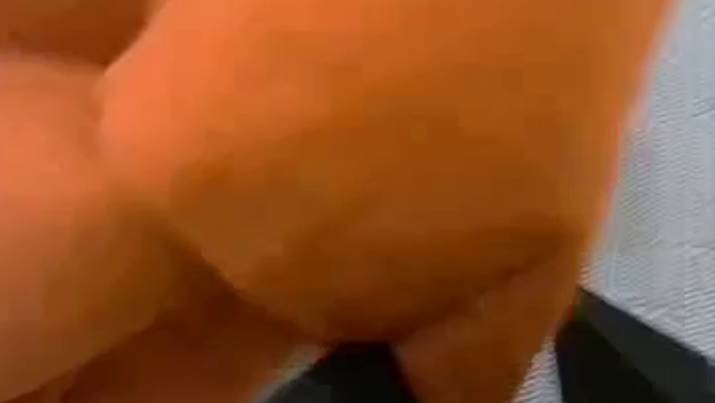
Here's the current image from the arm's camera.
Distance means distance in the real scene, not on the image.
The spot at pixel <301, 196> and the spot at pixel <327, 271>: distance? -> Approx. 1.1 centimeters.
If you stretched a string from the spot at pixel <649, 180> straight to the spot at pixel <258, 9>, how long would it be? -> Approx. 8.9 centimeters.
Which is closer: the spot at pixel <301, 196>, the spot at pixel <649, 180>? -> The spot at pixel <301, 196>.
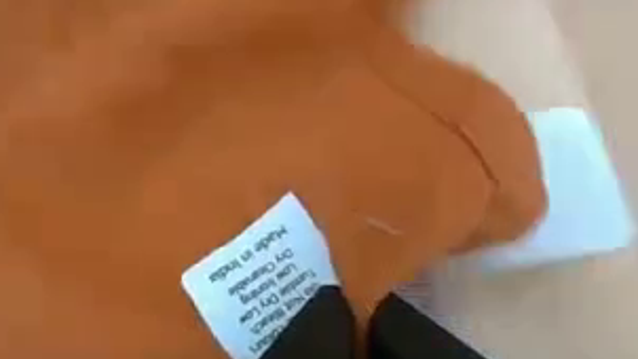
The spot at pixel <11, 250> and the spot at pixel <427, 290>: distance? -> Approx. 10.4 centimeters.
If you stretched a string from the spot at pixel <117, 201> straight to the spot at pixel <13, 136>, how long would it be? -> Approx. 3.3 centimeters.
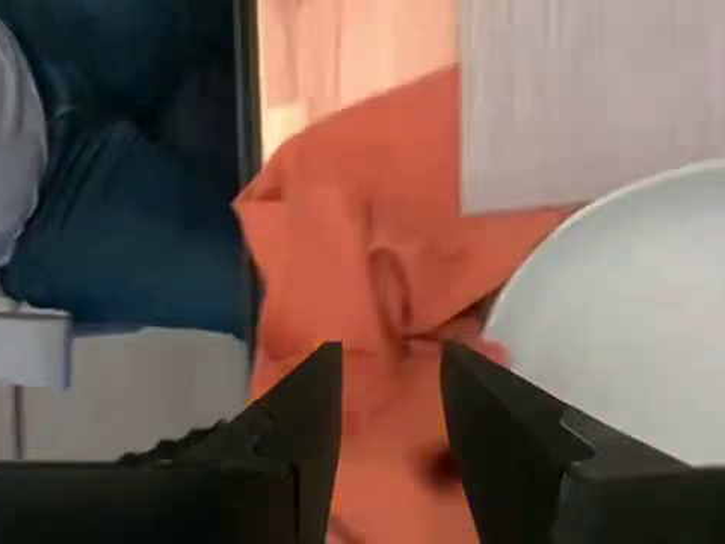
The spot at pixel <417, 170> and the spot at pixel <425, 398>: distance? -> Approx. 12.1 centimeters.
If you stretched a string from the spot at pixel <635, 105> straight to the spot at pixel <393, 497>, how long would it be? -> Approx. 21.9 centimeters.
